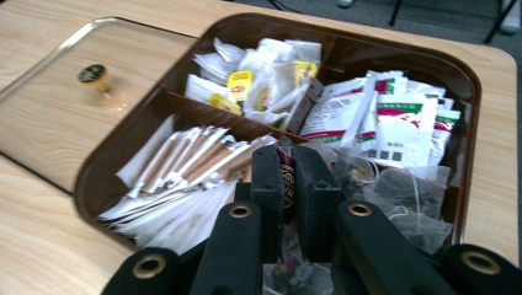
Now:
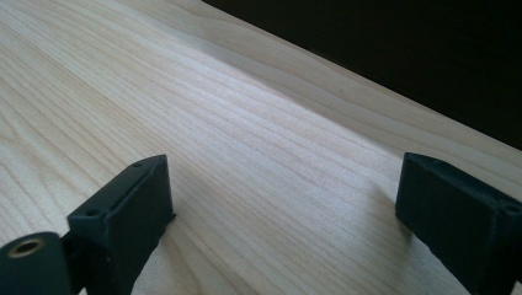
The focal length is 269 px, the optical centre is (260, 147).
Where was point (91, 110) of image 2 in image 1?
out of view
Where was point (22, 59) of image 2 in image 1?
out of view
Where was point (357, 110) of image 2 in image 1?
out of view
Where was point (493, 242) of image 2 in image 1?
on the gripper
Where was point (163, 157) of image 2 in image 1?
on the gripper
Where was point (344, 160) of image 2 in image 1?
out of view
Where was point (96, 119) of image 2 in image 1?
out of view
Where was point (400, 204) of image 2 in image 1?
on the gripper
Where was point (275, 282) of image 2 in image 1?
out of view
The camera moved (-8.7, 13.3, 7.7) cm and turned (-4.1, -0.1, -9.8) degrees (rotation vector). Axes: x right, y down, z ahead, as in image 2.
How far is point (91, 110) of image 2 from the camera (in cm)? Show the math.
Same point in image 1: out of view, so can't triangulate
Estimated depth: about 12.2 cm
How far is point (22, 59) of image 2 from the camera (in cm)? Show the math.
Same point in image 1: out of view, so can't triangulate
Estimated depth: about 13.7 cm
